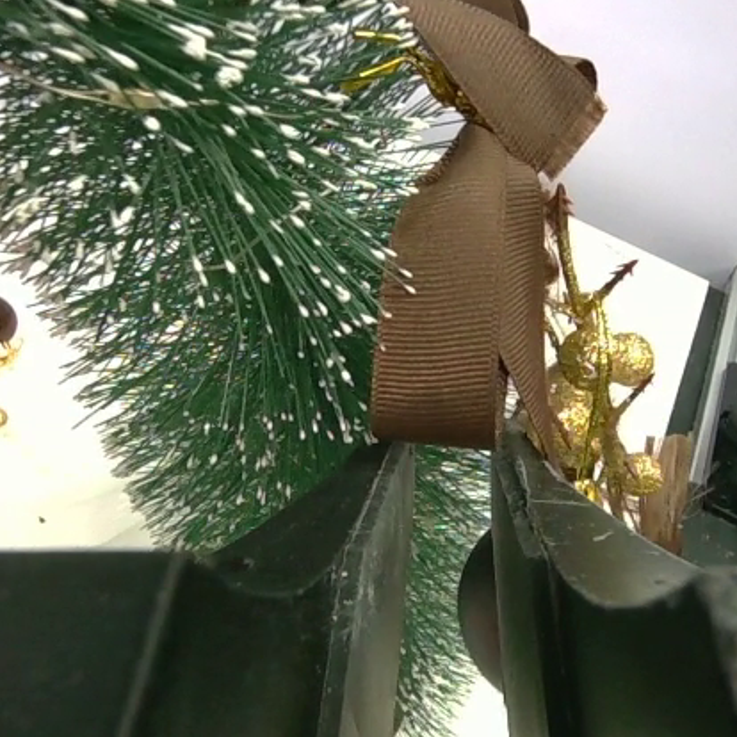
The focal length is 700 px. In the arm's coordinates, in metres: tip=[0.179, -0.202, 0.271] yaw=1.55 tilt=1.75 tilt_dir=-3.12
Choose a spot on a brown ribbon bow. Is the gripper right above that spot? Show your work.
Brown ribbon bow: at (463, 299)
Where the gripper would land: (447, 435)
Gap right in the image ≈ -0.005 m (measured in the arm's xy plane; from this camera angle, the point appears right of the landing spot)
Gap up in the image ≈ -0.001 m
Image right, in the arm's axes = (cos(yaw), sin(yaw)) = (cos(1.55), sin(1.55)) = (0.021, 1.000)
Image up, in the arm's axes = (-sin(yaw), cos(yaw)) = (-1.000, 0.021)
Move = gap right · image right + gap up · image up = -0.005 · (0.021, 1.000) + (-0.001) · (-1.000, 0.021) = (0.001, -0.005) m
Goal = tip + move = (0.179, -0.202) + (0.001, -0.005) = (0.180, -0.207) m
Length of the move = √(0.001² + (-0.005)²) = 0.005 m
Lined up (within 0.02 m)? 0.005 < 0.02, so yes
